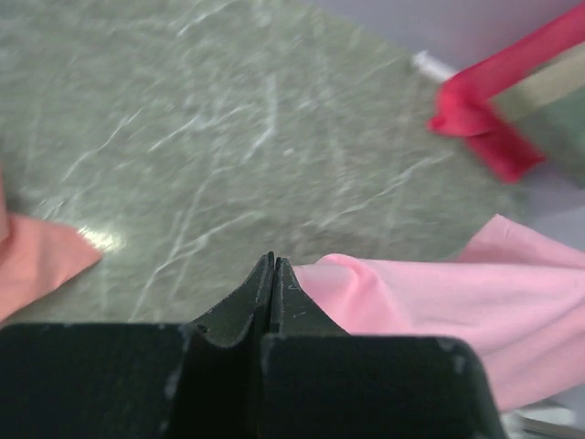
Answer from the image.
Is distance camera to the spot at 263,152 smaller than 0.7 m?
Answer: Yes
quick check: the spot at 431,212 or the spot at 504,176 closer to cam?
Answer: The spot at 431,212
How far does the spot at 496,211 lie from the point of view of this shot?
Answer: 0.741 m
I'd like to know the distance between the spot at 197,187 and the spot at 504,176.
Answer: 0.653 m
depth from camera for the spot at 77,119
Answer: 0.416 m
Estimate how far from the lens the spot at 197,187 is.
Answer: 0.466 m
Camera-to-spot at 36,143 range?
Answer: 0.393 m
